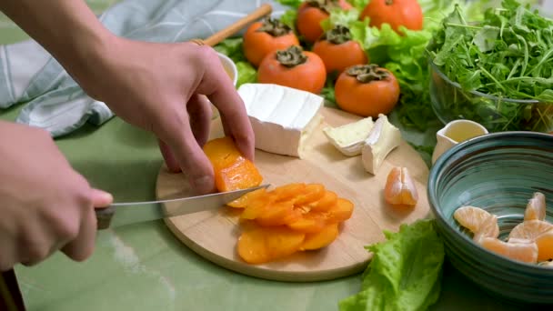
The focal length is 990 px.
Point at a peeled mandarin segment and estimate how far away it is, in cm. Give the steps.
Location: (512, 249)
Endpoints: (479, 242), (537, 255)
Span in pixels = √((537 − 479)² + (255 − 242)²) = 59 px
Real span ≈ 4.5 cm
Depth = focal length × real span / span in pixels = 990 × 4.5 / 59 = 75.5 cm
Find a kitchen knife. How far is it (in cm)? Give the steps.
Location: (159, 212)
Endpoints: (97, 219), (268, 185)
Span in pixels = √((268 − 97)² + (219 − 185)²) = 174 px
Real span ≈ 13.8 cm
Depth = focal length × real span / span in pixels = 990 × 13.8 / 174 = 78.5 cm
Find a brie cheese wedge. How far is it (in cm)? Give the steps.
Location: (281, 116)
Endpoints: (238, 88), (310, 135)
Span in pixels = √((310 − 238)² + (135 − 88)²) = 86 px
Real span ≈ 8.2 cm
Depth = focal length × real span / span in pixels = 990 × 8.2 / 86 = 94.4 cm
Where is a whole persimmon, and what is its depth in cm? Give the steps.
Location: (293, 69)
Endpoints: (259, 65), (326, 74)
Span in pixels = √((326 − 259)² + (74 − 65)²) = 68 px
Real span ≈ 6.9 cm
Depth = focal length × real span / span in pixels = 990 × 6.9 / 68 = 100.5 cm
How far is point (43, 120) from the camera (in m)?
0.975
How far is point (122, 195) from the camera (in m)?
0.890
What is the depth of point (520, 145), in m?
0.838
